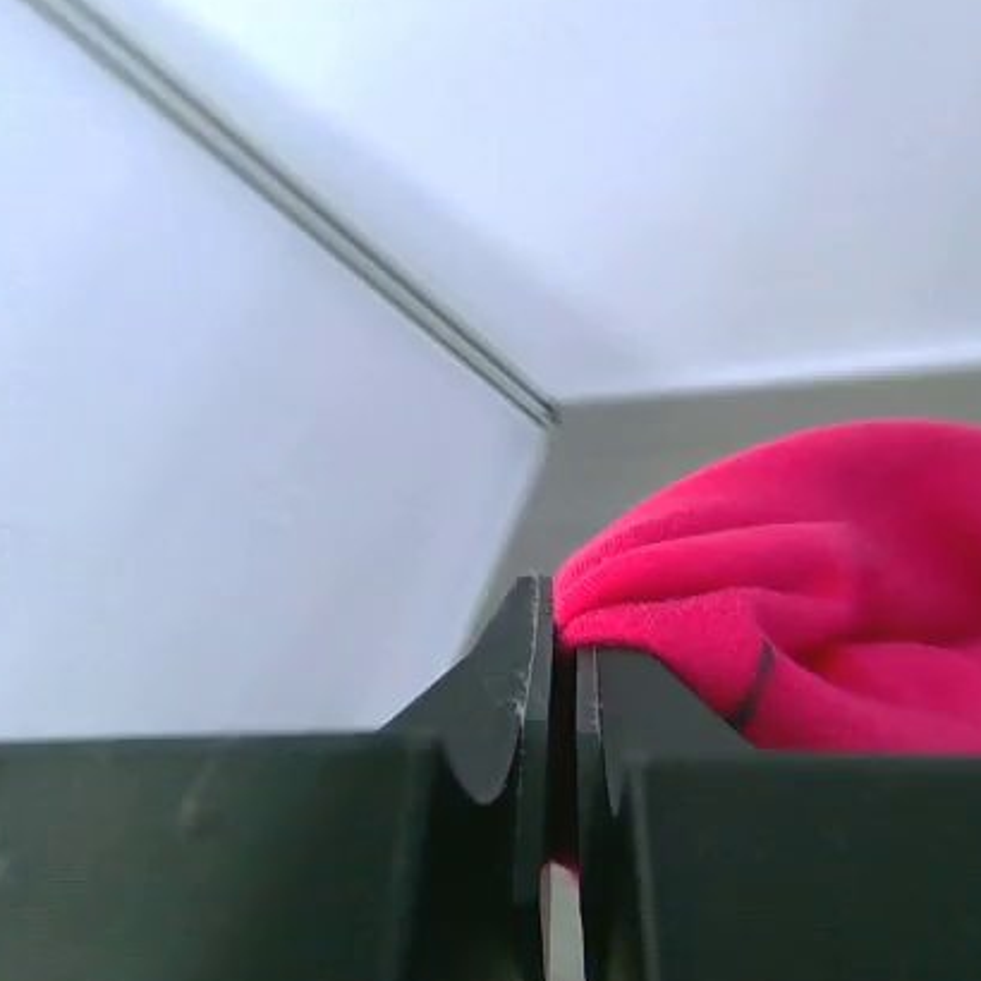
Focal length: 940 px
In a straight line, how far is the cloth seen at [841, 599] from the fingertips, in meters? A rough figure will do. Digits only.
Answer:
0.04
